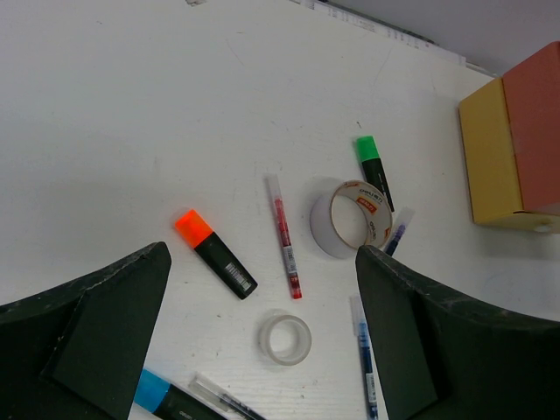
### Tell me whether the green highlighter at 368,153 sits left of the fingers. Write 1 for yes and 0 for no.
0

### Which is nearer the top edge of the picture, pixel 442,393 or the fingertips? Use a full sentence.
The fingertips are closer to the top edge than pixel 442,393.

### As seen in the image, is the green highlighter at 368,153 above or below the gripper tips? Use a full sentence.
The green highlighter at 368,153 appears above the gripper tips in the image.

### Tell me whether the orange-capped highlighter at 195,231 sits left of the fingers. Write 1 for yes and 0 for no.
1

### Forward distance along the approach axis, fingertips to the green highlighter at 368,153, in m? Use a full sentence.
Only counting the approach direction, the green highlighter at 368,153 is forward of the fingertip plane by 0.261 metres.

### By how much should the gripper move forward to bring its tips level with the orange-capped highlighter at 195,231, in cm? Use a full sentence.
The fingertips would come level with the orange-capped highlighter at 195,231 after a forward move of 12.2 centimetres.

